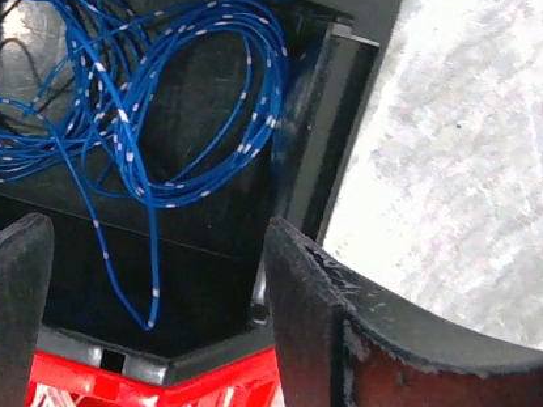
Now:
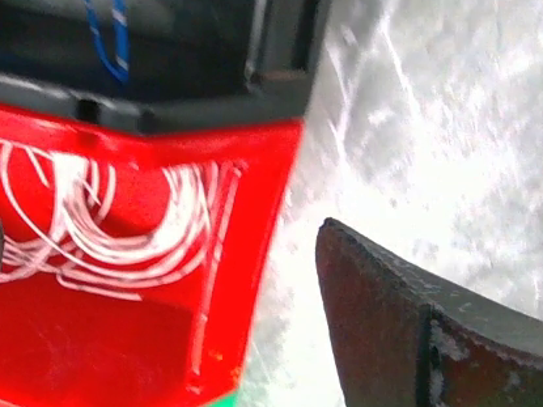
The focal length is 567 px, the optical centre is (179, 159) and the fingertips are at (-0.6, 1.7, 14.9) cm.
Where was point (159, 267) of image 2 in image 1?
out of view
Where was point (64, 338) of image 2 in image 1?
out of view
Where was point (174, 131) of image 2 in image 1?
[190, 377]
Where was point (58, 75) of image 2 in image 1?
[87, 326]
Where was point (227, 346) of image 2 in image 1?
out of view
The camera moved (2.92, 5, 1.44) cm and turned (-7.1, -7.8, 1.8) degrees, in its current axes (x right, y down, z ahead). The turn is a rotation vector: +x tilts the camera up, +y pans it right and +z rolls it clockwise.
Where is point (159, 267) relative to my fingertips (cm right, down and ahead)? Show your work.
In image 1: out of view, so can't triangulate
Estimated depth ≈ 24.9 cm
Right of the camera = (x − centre x) × depth ÷ focal length = (159 − 179) × 24.9 ÷ 567 = -0.9 cm
Down from the camera = (y − centre y) × depth ÷ focal length = (267 − 159) × 24.9 ÷ 567 = 4.7 cm
From the fingertips = (right, down, depth) − fingertips = (-0.9, 4.7, 24.9) − (-0.6, 1.7, 14.9) = (-0.3, 3.0, 10.0) cm
Between the fingers? no
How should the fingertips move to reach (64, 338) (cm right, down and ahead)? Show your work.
In image 1: out of view, so can't triangulate
Estimated depth ≈ 23.5 cm
Right of the camera = (x − centre x) × depth ÷ focal length = (64 − 179) × 23.5 ÷ 567 = -4.8 cm
Down from the camera = (y − centre y) × depth ÷ focal length = (338 − 159) × 23.5 ÷ 567 = 7.4 cm
From the fingertips = (right, down, depth) − fingertips = (-4.8, 7.4, 23.5) − (-0.6, 1.7, 14.9) = (-4.2, 5.7, 8.6) cm
Between the fingers? no
